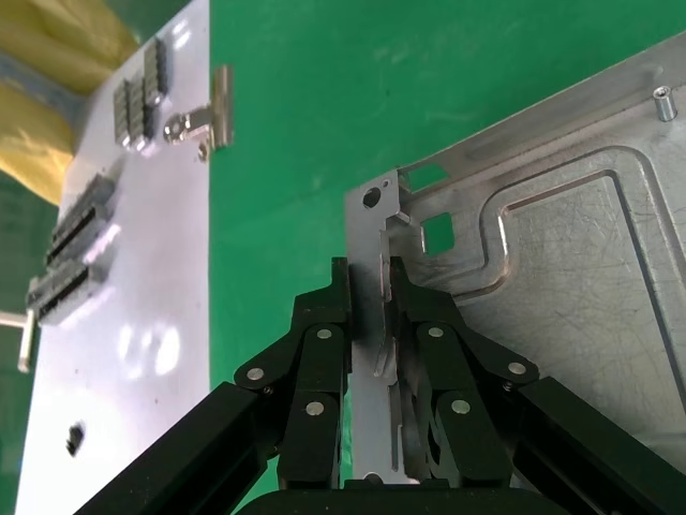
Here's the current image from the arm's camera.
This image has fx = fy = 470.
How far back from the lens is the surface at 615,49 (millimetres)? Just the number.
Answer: 192
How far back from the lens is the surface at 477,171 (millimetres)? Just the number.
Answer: 184
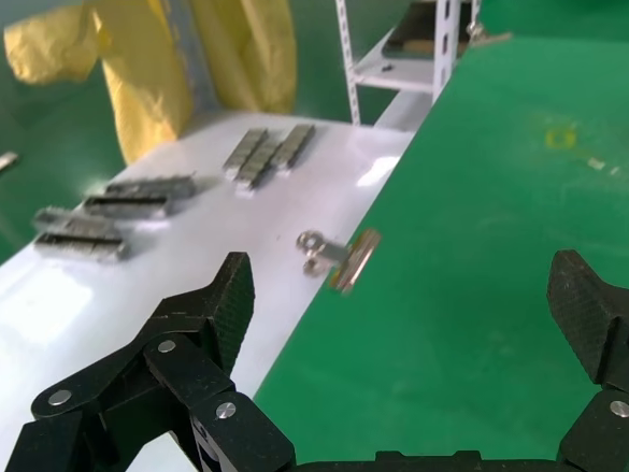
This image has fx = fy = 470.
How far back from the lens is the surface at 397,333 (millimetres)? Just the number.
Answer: 343
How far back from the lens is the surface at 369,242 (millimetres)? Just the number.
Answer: 418
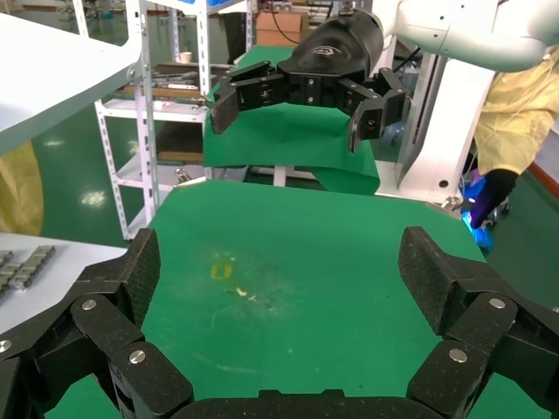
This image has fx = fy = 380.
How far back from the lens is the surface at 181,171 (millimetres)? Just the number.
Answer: 1750
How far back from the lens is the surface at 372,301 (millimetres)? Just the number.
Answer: 566
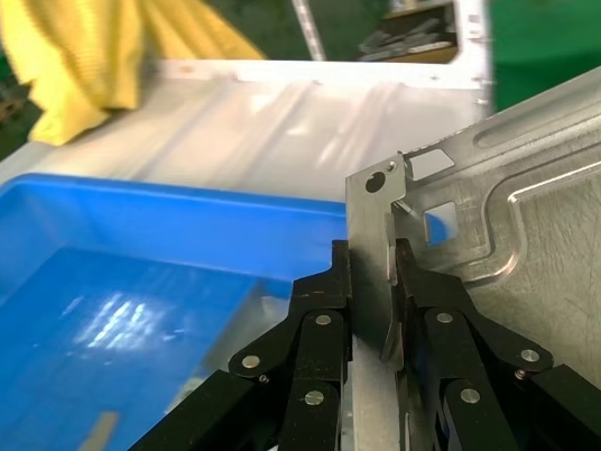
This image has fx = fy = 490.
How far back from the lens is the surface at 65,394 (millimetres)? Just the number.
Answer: 396
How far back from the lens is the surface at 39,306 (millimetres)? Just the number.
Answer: 490
